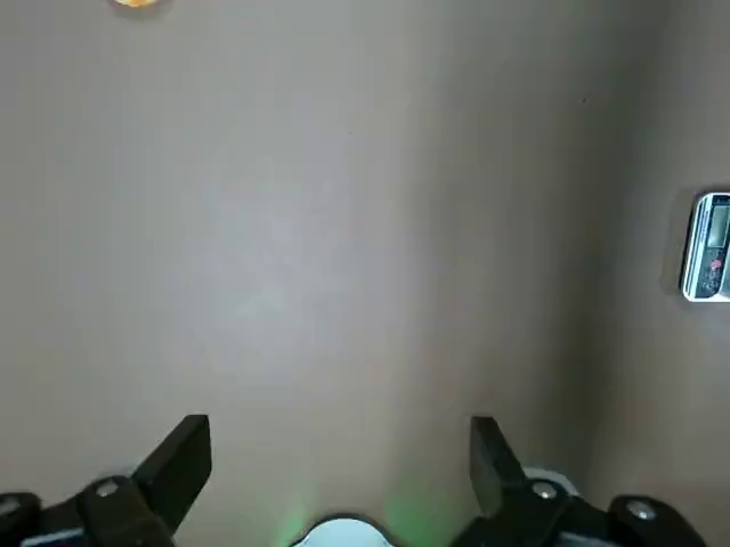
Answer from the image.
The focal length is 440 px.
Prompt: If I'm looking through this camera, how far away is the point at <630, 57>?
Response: Seen from the camera, the point at <630, 57> lies at a depth of 21.6 inches.

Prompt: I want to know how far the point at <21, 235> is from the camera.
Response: The distance between the lens and the point at <21, 235> is 23.3 inches.

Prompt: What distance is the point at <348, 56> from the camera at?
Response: The point at <348, 56> has a depth from the camera of 21.5 inches.

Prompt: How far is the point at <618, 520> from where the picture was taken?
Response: The camera is separated from the point at <618, 520> by 3.5 inches.

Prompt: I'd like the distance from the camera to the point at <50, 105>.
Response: The z-distance from the camera to the point at <50, 105> is 21.9 inches.

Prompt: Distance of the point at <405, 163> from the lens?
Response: Measured from the camera, the point at <405, 163> is 22.7 inches away.

